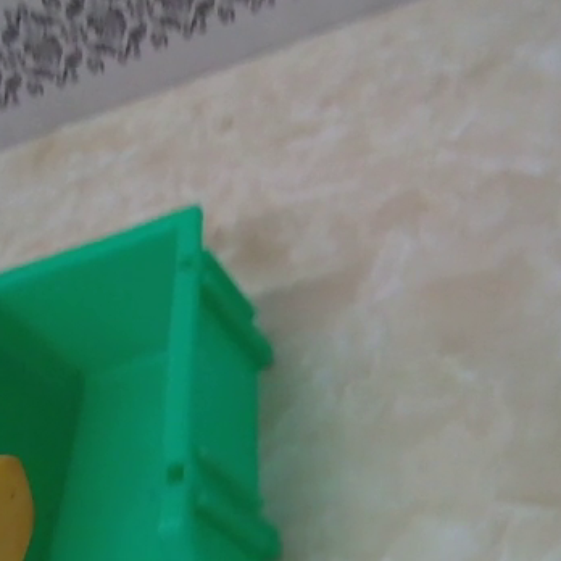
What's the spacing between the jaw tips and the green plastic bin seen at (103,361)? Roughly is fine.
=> 27cm
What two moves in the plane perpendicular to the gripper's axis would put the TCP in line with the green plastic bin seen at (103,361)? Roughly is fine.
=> left by 12cm; down by 13cm
